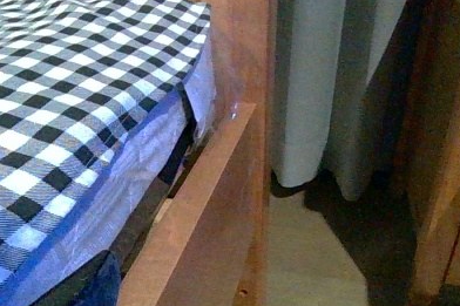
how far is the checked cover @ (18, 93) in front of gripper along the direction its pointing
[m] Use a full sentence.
The remaining forward travel before the fingers are even with the checked cover is 0.144 m.
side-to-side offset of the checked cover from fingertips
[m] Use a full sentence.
For the fingers to line up with the checked cover, the hand should shift 0.130 m to the left.
